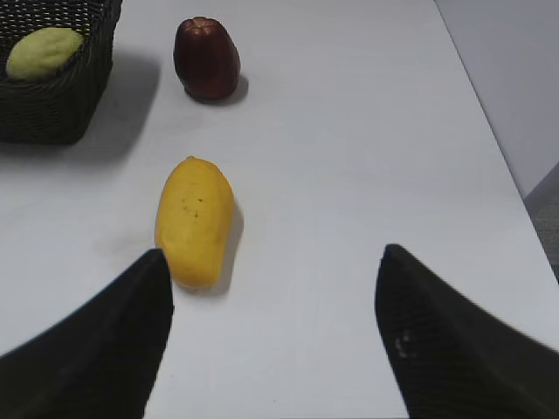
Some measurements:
Input: Camera distance of the lemon at pixel (x=43, y=52)?
A. 21.9 cm B. 10.7 cm C. 45.0 cm D. 92.2 cm
Output: C
Input: Can you tell how far the spot at pixel (x=509, y=272) is from the camera?
A. 20.1 cm B. 36.2 cm
Output: B
Input: Which has the larger distance to the camera, the spot at pixel (x=187, y=404) or the basket at pixel (x=61, y=113)?
A. the spot at pixel (x=187, y=404) B. the basket at pixel (x=61, y=113)
Output: B
Input: Range to the spot at pixel (x=246, y=292)?
A. 73.0 cm B. 35.7 cm
Output: B
